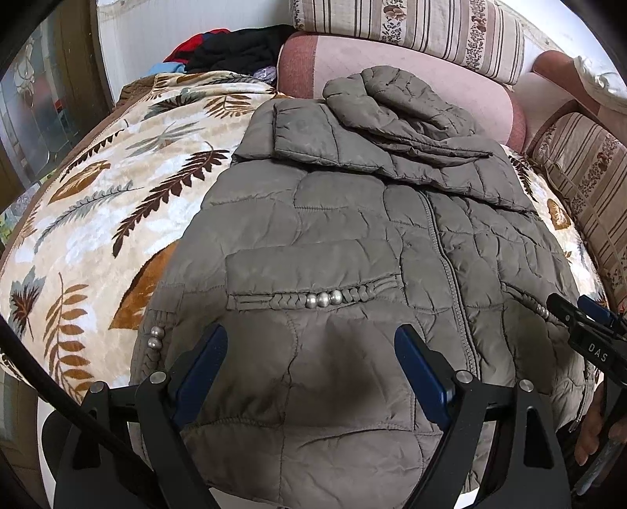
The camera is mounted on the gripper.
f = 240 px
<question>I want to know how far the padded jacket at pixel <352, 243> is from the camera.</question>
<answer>208 mm</answer>
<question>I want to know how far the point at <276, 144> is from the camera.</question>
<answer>250 mm</answer>
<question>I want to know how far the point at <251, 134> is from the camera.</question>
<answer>284 mm</answer>
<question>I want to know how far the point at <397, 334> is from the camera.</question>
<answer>109 mm</answer>
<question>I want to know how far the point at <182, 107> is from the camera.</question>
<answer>420 mm</answer>
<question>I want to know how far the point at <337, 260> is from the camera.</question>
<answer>197 mm</answer>
